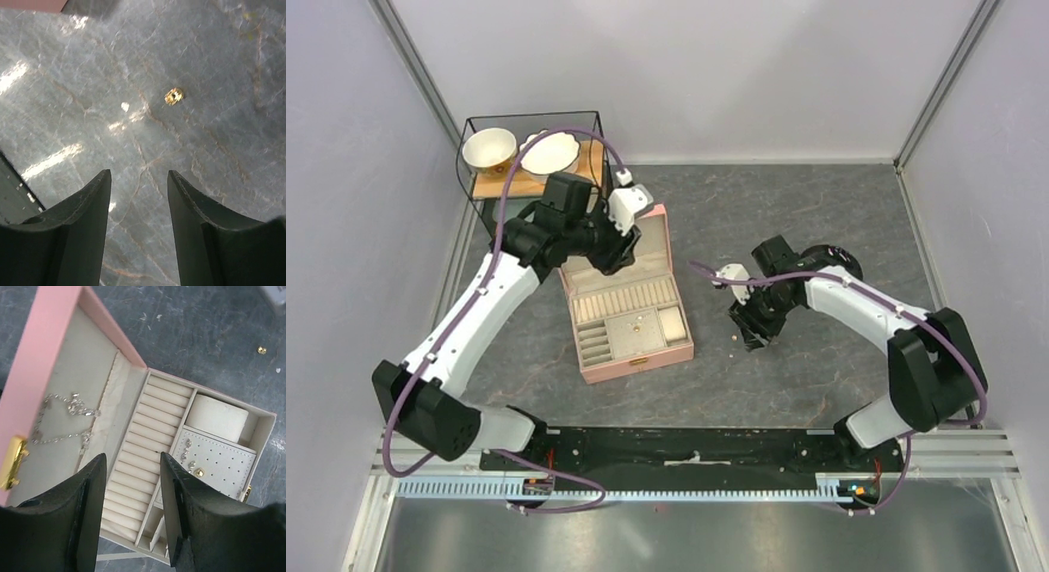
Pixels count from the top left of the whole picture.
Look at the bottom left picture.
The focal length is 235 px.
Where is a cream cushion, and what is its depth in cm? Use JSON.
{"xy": [216, 416], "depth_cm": 29.3}
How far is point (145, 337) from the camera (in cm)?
37.2
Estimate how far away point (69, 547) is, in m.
0.07
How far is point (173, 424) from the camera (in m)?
0.30
